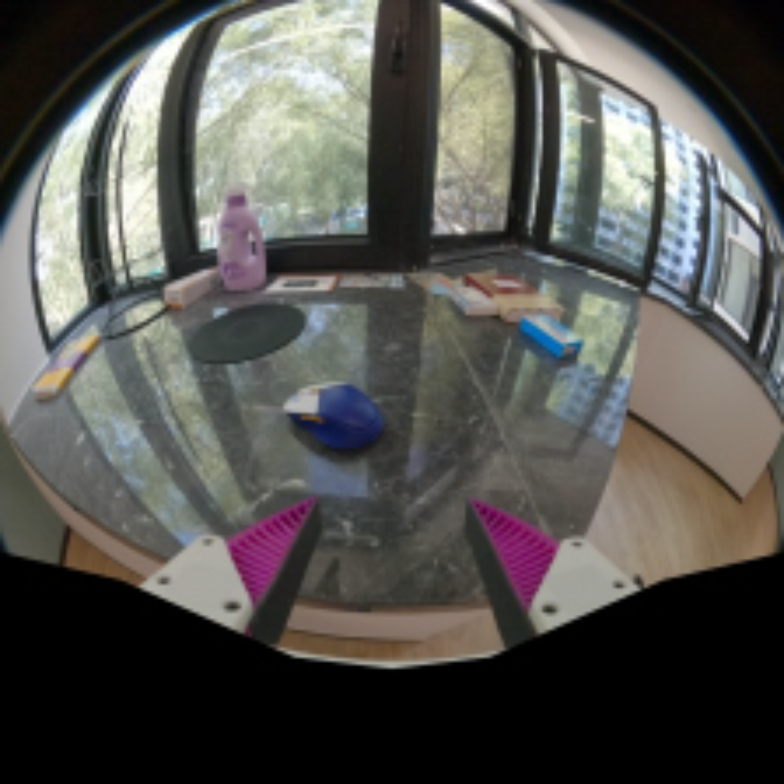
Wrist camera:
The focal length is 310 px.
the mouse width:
6 cm
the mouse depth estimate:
29 cm
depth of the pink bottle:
62 cm
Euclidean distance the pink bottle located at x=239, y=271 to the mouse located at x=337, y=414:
54 cm
